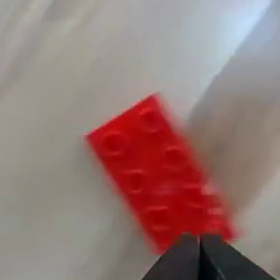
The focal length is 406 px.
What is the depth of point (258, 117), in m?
0.174
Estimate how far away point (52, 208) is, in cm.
17.1
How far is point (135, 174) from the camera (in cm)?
16.1
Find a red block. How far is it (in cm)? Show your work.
Location: (160, 180)
Edges: (128, 206), (198, 163)
Size in the image = sqrt((198 - 128)^2 + (206 - 163)^2) = 82 px
True size ≈ 3.3 cm
Depth = focal length * true size / size in the image = 406 * 3.3 / 82 = 16.3 cm
